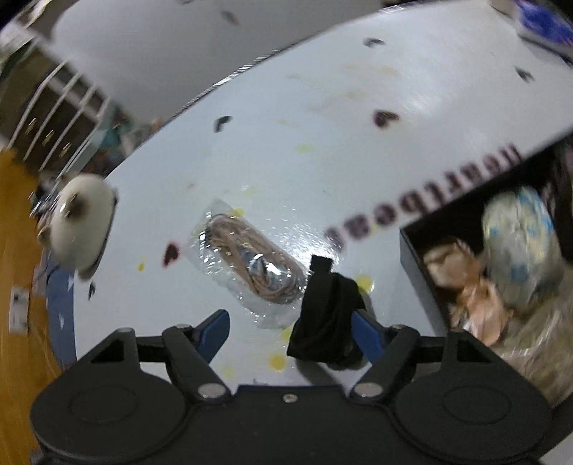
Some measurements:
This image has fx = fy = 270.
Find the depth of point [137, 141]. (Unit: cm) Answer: 86 cm
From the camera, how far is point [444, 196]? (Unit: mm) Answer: 202 mm
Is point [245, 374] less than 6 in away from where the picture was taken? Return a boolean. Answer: false
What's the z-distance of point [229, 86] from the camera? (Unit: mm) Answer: 376 mm
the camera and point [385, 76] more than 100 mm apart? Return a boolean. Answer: true
